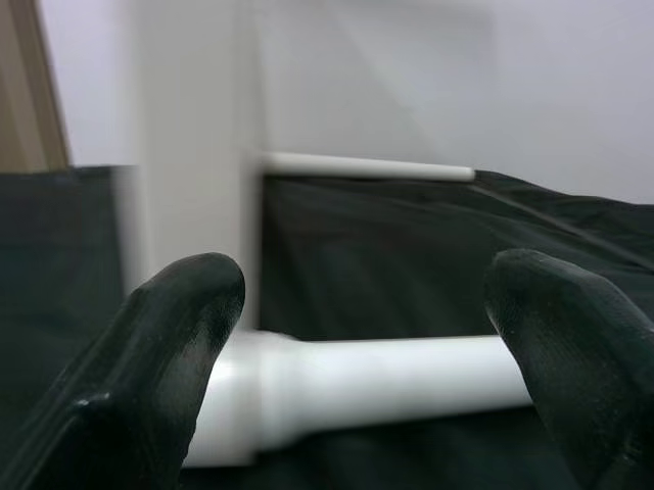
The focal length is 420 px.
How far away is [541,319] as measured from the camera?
0.260 feet

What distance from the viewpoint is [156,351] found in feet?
0.20

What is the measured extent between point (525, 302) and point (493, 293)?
14 mm

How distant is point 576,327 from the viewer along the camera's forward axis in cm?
6.9

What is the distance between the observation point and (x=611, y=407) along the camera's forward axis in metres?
0.06

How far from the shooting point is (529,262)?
8.7cm

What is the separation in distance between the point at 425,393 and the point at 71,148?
58.7 centimetres

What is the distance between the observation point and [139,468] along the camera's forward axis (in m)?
0.06

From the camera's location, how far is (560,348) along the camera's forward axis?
0.07 meters

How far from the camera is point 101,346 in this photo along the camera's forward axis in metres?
0.06

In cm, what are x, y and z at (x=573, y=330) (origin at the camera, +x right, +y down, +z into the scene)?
(4.1, 1.4, 6.9)

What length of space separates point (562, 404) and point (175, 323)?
6.8cm

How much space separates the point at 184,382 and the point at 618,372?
66 mm

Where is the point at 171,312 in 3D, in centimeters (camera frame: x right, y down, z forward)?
(-2.6, 1.1, 6.8)

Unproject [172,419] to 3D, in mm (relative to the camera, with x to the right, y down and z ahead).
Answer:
(-25, 28, 66)

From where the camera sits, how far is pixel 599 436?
0.07 meters
